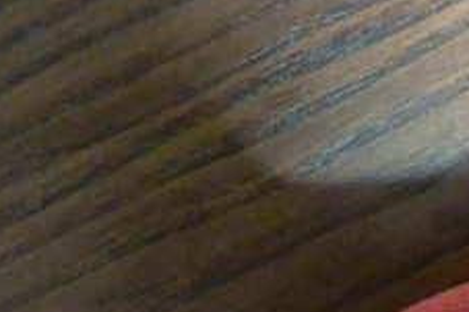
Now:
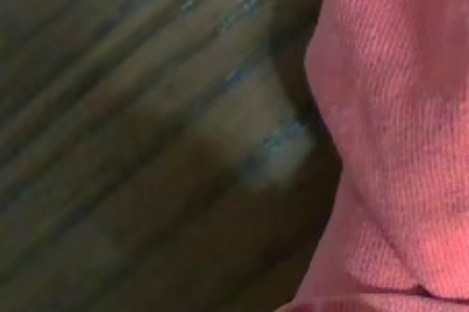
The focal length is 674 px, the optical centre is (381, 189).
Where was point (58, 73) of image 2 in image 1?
out of view
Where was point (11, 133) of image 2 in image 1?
out of view
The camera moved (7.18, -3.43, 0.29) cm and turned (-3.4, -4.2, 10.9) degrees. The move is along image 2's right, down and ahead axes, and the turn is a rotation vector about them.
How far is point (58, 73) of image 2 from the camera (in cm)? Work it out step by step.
Match in image 1: out of view, so can't triangulate
Estimated depth ≈ 10.7 cm
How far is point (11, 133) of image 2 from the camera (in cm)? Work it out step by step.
Match in image 1: out of view, so can't triangulate
Estimated depth ≈ 10.7 cm
